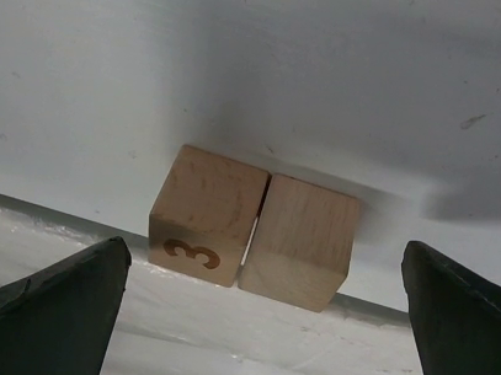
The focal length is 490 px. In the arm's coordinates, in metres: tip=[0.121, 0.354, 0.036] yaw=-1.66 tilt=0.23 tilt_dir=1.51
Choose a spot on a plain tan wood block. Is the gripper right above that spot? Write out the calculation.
Plain tan wood block: pixel (297, 264)
Where the gripper would land: (263, 251)
Gap right in the picture ≈ 0.011 m
Gap up in the picture ≈ 0.000 m
Picture right, in the arm's axes = (cos(yaw), sin(yaw)) = (cos(-1.66), sin(-1.66)) = (-0.089, -0.996)
Picture up, in the arm's axes = (-sin(yaw), cos(yaw)) = (0.996, -0.089)
Move = gap right · picture right + gap up · picture up = 0.011 · (-0.089, -0.996) + 0.000 · (0.996, -0.089) = (-0.001, -0.011) m
Goal = tip + move = (0.121, 0.354) + (-0.001, -0.011) = (0.120, 0.343) m
Distance to move = √((-0.001)² + (-0.011)²) = 0.011 m
Lined up (within 0.02 m)? 0.011 < 0.02, so yes
